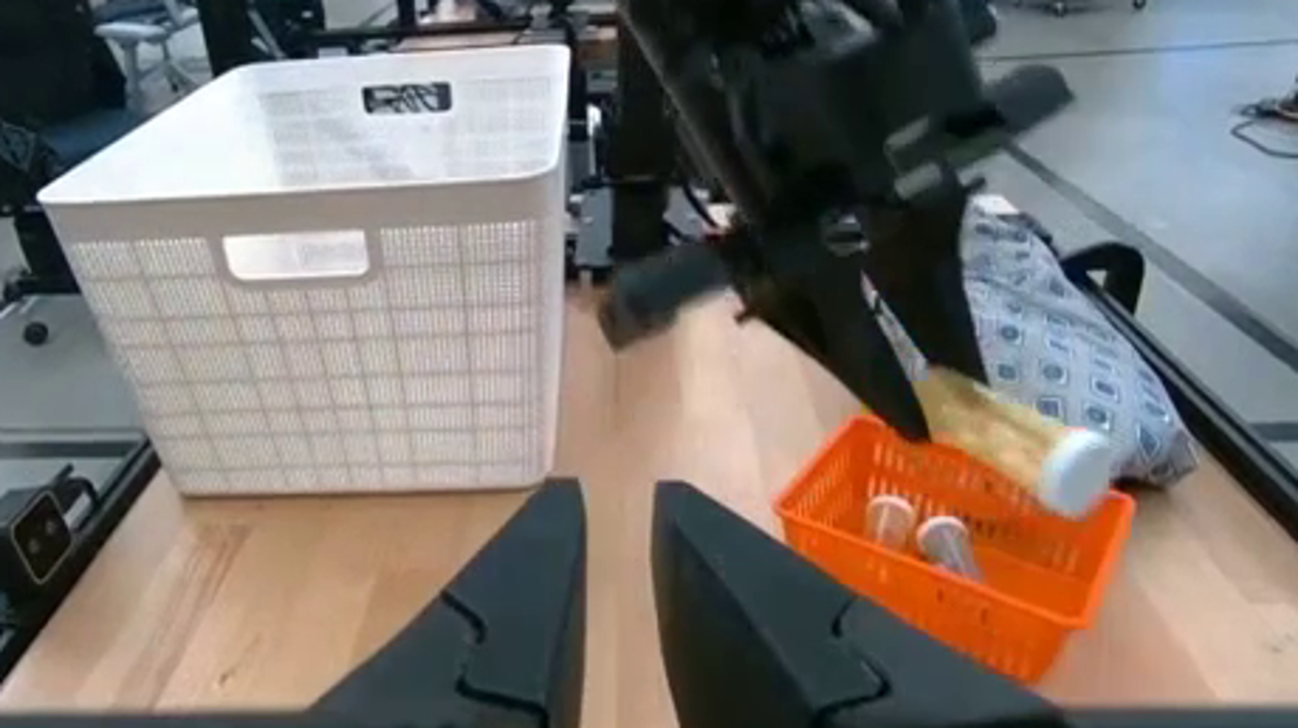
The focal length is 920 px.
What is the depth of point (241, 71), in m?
0.77
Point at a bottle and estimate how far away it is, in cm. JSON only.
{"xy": [1008, 438], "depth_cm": 29.9}
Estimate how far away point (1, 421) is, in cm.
227.9
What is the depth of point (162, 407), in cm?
56.7
